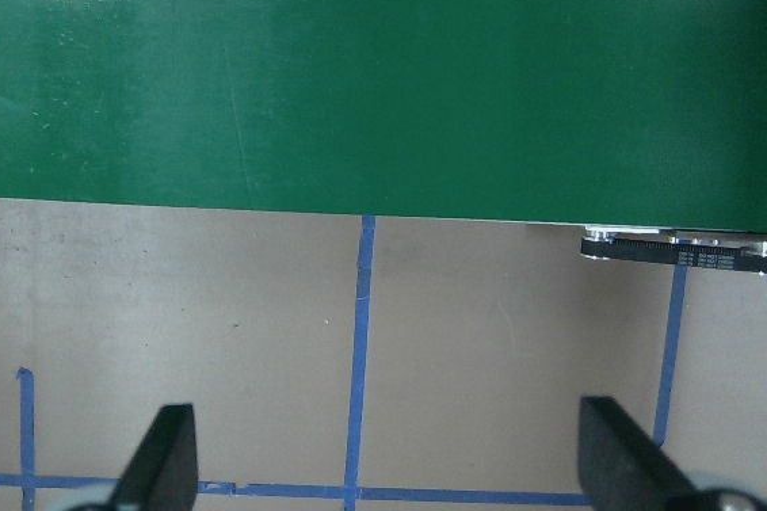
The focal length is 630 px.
Q1. Is the green conveyor belt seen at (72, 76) less than 20 centimeters from the gripper's fingertips?
(A) Yes
(B) No
A1. B

